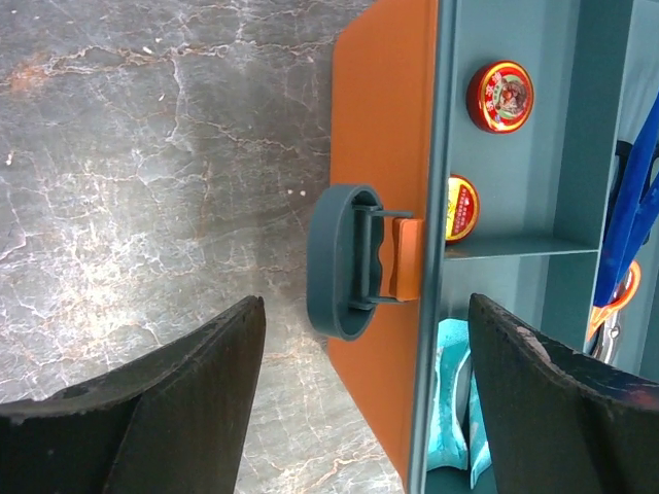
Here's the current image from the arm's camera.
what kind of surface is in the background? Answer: a grey, cracked stone-like surface
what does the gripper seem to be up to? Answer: reaching for the side of the box, maybe its handle
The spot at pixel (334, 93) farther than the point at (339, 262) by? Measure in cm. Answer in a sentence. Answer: The front-to-back separation from the point at (339, 262) back to the spot at pixel (334, 93) is 10 centimeters.
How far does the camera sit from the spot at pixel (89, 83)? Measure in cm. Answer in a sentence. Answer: From where the picture was taken, the spot at pixel (89, 83) is about 22 centimeters away.
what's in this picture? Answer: a black two-fingered gripper is over the edge of an orange and teal compartment box with a loop-shaped handle on its side, holding small round red tins, light blue packets and orange-handled scissors.
